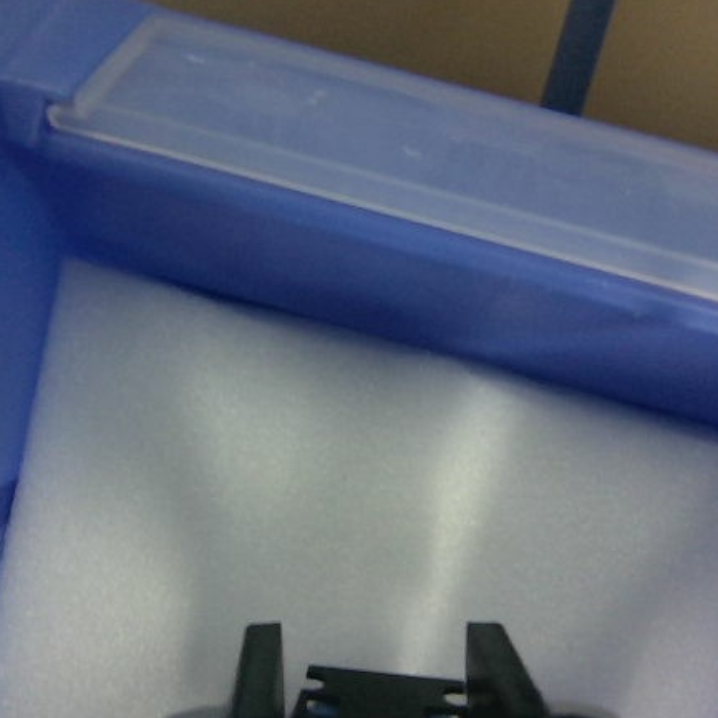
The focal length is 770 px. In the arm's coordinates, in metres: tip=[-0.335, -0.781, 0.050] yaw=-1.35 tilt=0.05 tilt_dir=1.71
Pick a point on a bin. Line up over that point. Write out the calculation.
Bin: pixel (650, 274)
Where the gripper would land: (374, 671)
Offset right in the picture ≈ 0.047 m
Offset up in the picture ≈ 0.080 m
Picture right, in the arm's axes = (cos(yaw), sin(yaw)) = (cos(-1.35), sin(-1.35)) = (0.219, -0.976)
Picture up, in the arm's axes = (-sin(yaw), cos(yaw)) = (0.976, 0.219)
Move = offset right * picture right + offset up * picture up = 0.047 * (0.219, -0.976) + 0.080 * (0.976, 0.219) = (0.088, -0.028) m
Target = tip + move = (-0.335, -0.781) + (0.088, -0.028) = (-0.247, -0.809) m
Distance to move = sqrt(0.088^2 + (-0.028)^2) = 0.092 m
Lined up before moving (within 0.02 m)? 0.092 >= 0.02, so no
